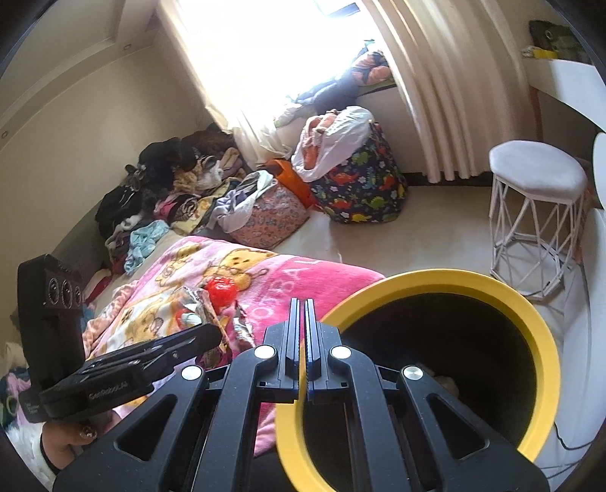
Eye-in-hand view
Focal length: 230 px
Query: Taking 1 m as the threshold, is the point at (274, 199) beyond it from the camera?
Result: yep
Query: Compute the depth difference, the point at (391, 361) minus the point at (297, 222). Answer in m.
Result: -1.34 m
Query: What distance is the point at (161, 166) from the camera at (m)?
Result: 1.50 m
